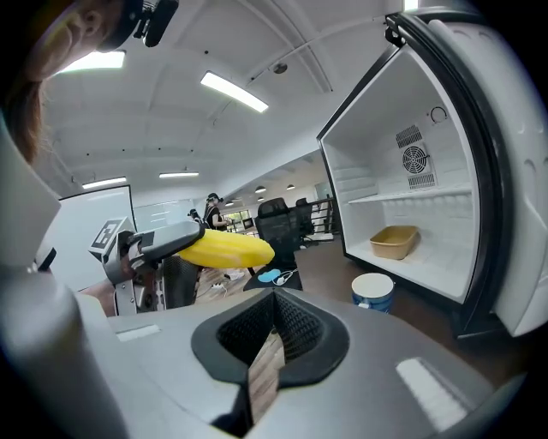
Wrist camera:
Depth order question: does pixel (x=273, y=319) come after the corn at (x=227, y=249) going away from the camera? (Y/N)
N
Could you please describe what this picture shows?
A wide-angle view of an indoor workspace shows a gripper in the foreground, a yellow object held out on the left, and an open fridge on the right with a small container inside.
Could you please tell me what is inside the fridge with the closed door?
The fridge is actually open.
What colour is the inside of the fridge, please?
The inside of the fridge is white.
